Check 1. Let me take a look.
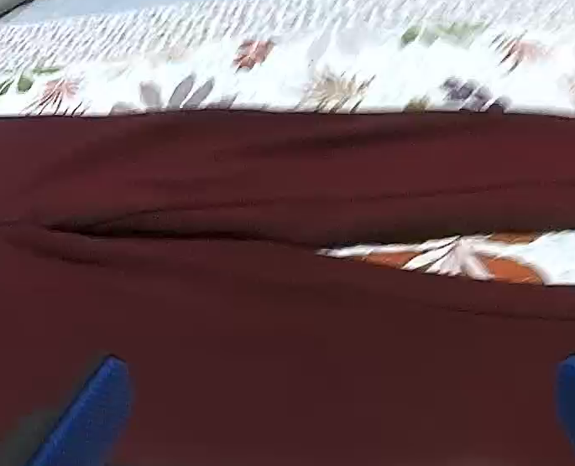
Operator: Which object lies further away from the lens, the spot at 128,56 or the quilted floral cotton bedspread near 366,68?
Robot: The spot at 128,56.
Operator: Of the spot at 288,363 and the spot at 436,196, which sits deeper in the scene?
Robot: The spot at 436,196.
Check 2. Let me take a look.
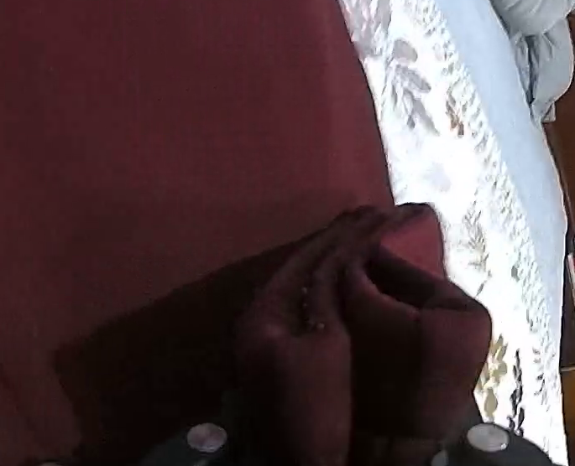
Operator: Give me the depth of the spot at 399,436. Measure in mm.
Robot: About 84 mm.
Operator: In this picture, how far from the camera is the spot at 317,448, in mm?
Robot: About 79 mm.
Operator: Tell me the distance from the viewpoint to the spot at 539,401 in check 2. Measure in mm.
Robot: About 414 mm.
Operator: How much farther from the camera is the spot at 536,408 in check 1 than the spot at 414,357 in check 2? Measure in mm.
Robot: 171 mm.
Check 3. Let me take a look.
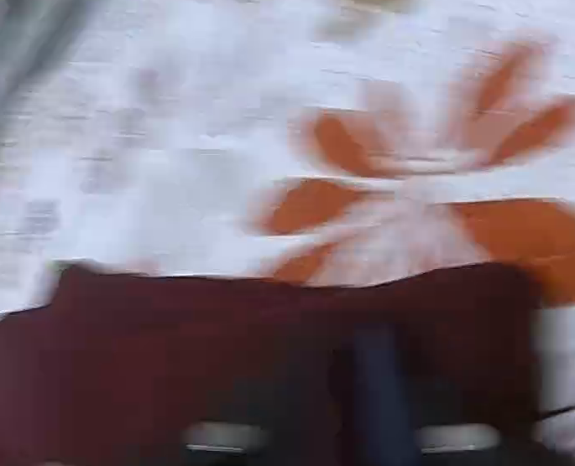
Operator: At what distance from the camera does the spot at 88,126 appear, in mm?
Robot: About 618 mm.
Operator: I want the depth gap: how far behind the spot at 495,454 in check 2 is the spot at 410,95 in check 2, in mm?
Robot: About 231 mm.
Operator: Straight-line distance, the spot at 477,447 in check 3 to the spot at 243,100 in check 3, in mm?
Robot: About 269 mm.
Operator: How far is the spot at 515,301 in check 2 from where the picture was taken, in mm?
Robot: About 418 mm.
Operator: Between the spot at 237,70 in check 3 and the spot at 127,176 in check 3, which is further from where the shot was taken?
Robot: The spot at 127,176 in check 3.
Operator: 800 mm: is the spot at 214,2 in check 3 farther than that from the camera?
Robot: Nope.
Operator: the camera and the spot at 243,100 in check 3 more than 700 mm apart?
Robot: Nope.
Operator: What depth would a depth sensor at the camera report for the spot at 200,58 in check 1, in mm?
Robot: About 610 mm.
